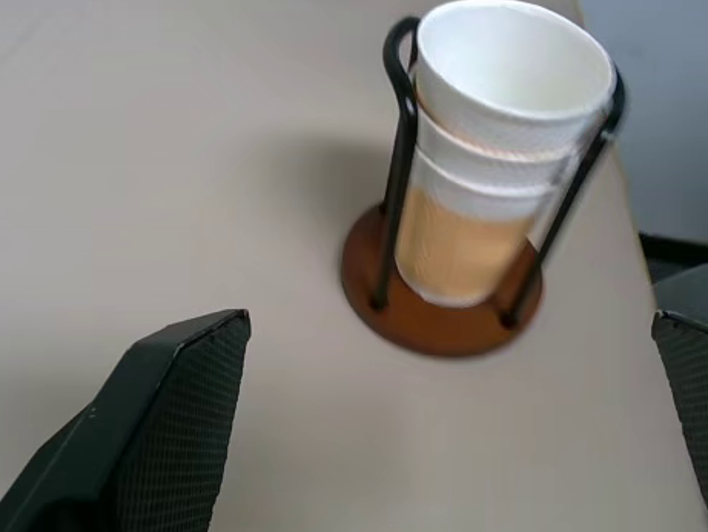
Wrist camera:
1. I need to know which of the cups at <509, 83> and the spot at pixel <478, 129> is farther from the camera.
cups at <509, 83>
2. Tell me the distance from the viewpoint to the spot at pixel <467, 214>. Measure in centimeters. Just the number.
24.4
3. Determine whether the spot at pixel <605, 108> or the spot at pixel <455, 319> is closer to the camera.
spot at pixel <605, 108>
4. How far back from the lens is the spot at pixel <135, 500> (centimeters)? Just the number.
6.3
